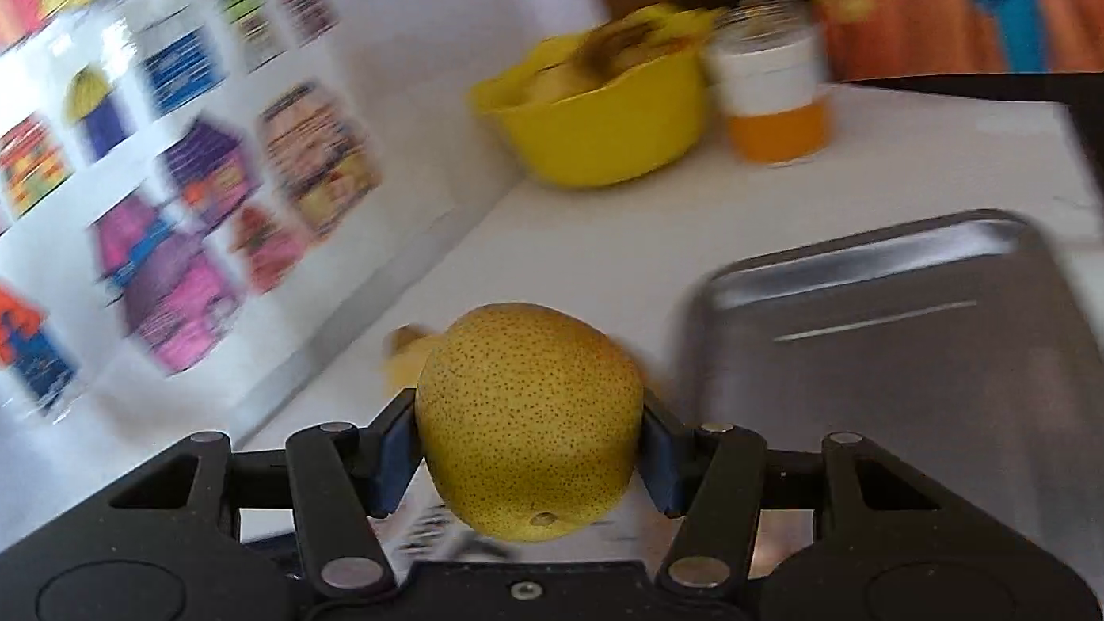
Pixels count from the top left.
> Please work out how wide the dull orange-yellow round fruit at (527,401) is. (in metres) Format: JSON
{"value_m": 0.045}
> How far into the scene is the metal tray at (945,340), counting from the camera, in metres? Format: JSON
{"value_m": 0.218}
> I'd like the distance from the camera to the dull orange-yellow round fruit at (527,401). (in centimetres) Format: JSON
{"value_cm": 10.7}
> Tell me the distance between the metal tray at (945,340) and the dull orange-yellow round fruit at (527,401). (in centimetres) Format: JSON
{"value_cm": 21.9}
